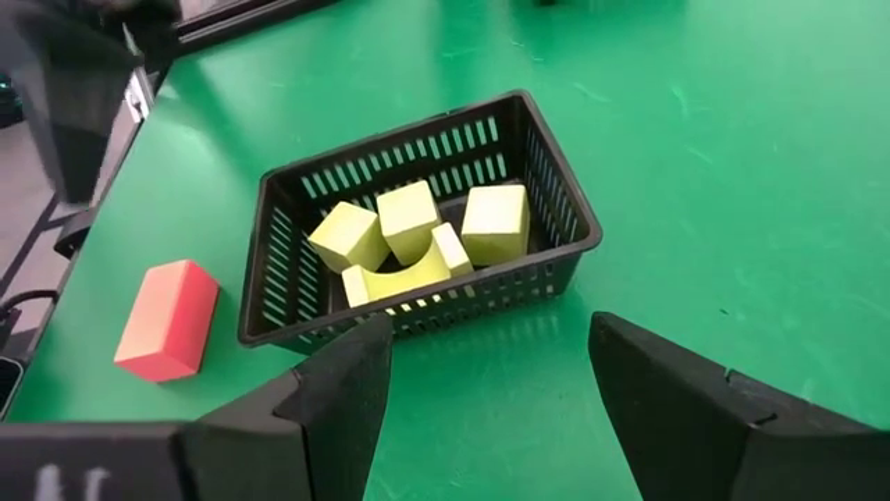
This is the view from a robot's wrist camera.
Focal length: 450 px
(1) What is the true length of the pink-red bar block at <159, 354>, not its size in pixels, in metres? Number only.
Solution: 0.067
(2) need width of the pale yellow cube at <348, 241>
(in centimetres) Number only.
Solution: 3.7
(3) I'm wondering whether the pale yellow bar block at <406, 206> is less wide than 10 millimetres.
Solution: no
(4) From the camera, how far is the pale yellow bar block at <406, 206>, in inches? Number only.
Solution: 9.1
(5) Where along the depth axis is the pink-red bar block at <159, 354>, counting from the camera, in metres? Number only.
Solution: 0.226
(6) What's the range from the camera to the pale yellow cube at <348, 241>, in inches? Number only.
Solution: 8.8
